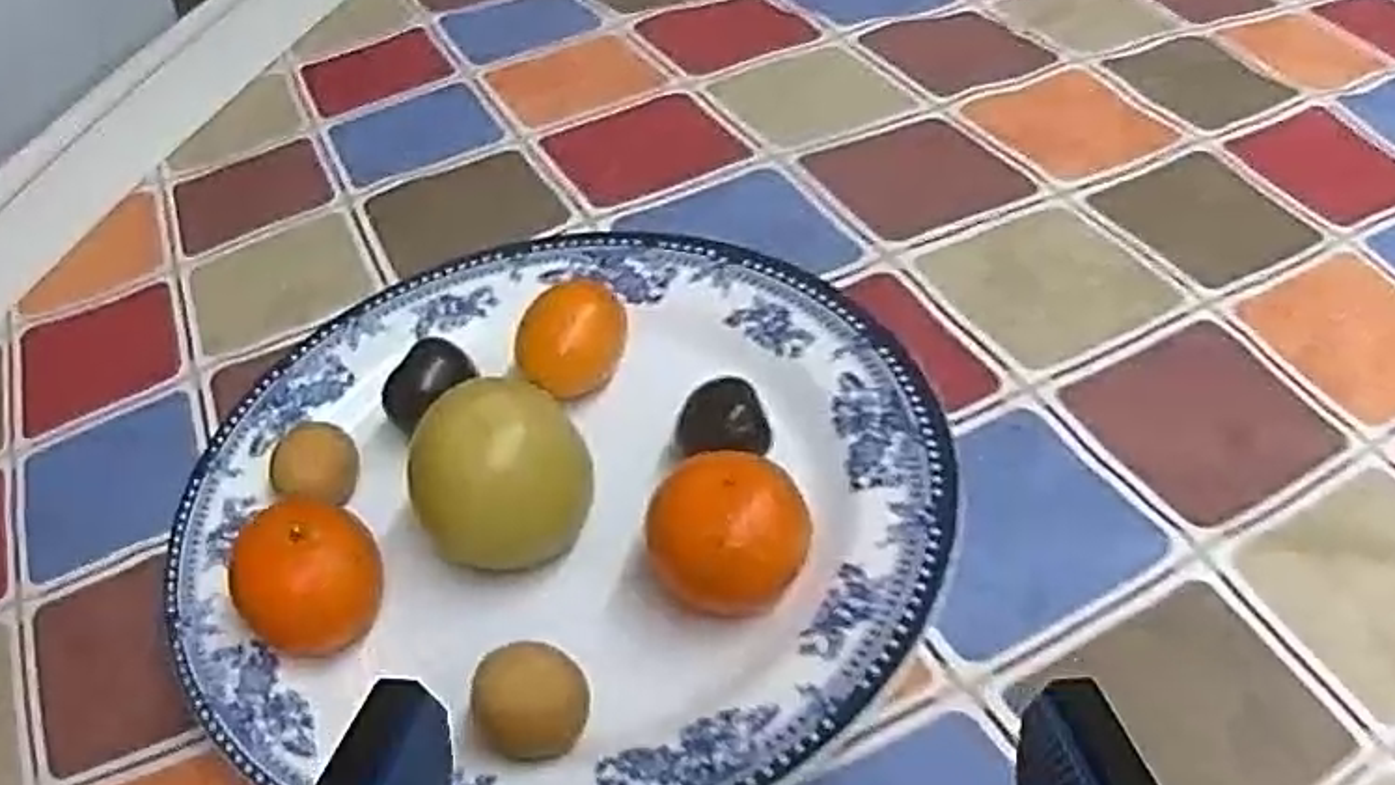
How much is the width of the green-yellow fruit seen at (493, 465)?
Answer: 47 mm
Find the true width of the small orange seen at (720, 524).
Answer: 39 mm
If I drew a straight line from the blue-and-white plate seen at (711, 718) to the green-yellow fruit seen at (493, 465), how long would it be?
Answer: 81 mm
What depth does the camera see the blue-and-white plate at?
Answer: 254 mm
